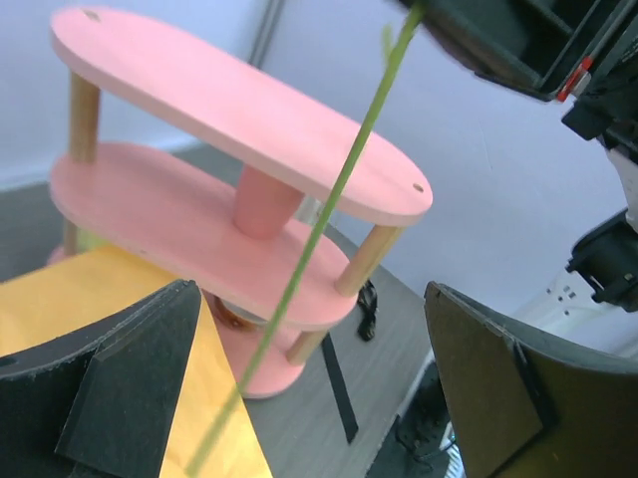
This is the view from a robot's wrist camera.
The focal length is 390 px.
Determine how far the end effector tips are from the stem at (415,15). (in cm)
12 cm

